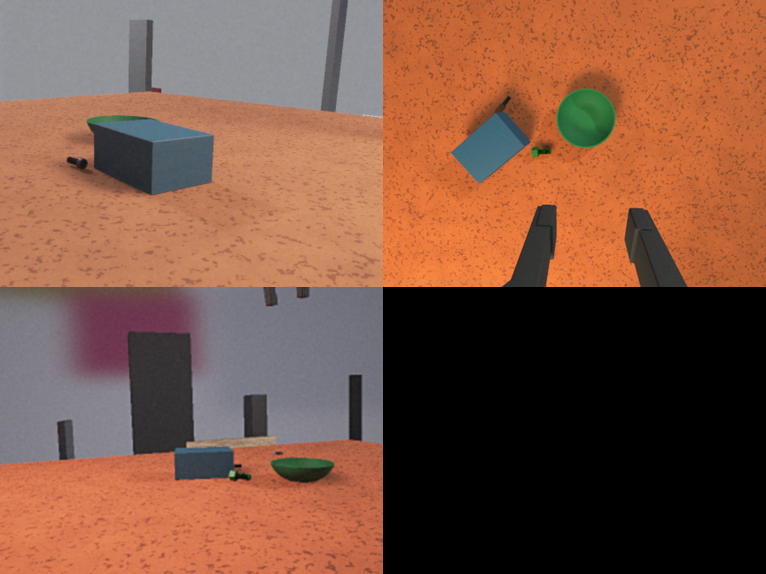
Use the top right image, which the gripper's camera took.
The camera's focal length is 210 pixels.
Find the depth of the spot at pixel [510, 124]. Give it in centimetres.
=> Somewhere near 39.0 cm.
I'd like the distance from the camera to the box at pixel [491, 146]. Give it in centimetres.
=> Estimated at 37.7 cm.
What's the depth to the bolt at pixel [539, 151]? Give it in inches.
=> Roughly 16.3 in.
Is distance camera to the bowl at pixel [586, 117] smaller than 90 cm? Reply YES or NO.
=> YES.
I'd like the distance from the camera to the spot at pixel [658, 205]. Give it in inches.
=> About 17.2 in.
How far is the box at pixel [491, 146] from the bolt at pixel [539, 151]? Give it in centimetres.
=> About 9.0 cm.
